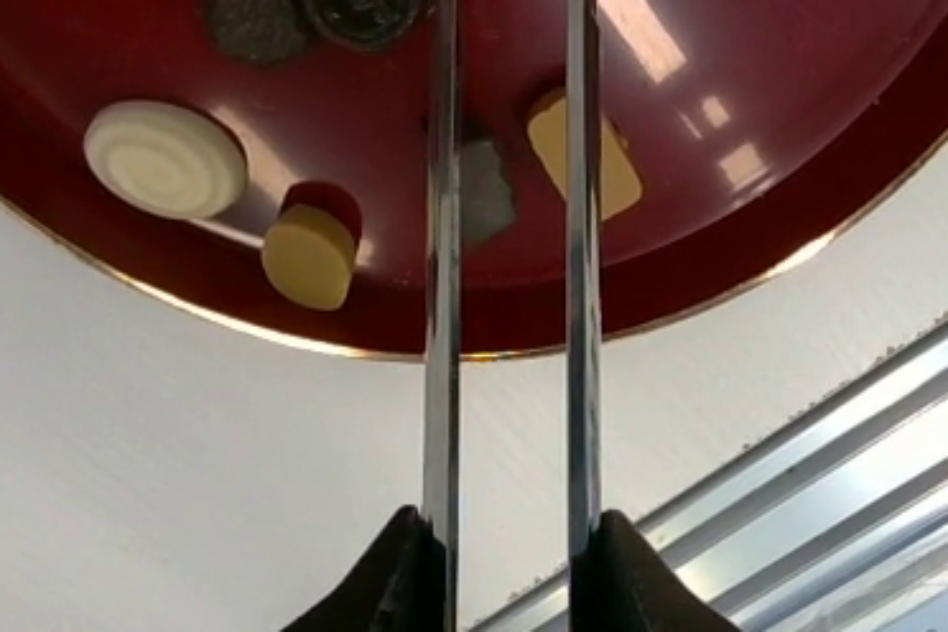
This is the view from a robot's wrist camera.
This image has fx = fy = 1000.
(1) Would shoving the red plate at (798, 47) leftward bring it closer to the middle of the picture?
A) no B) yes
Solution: B) yes
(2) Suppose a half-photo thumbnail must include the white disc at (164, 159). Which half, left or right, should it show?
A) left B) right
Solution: A) left
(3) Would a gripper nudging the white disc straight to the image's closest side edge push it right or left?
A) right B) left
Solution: B) left
